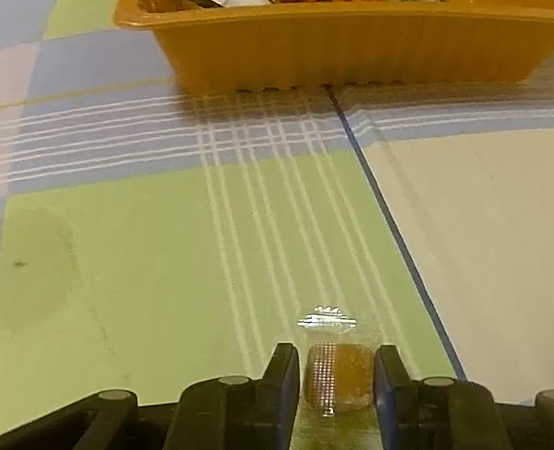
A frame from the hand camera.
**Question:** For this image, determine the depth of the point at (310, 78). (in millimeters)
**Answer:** Close to 297 mm.

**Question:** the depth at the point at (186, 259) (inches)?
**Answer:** It's 8.9 in away.

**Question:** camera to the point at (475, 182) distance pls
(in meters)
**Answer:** About 0.258 m from the camera.

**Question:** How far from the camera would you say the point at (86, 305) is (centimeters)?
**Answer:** The depth is 21.0 cm.

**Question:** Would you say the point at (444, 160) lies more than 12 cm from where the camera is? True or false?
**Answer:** True

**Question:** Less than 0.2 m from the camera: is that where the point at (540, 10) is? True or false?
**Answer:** False

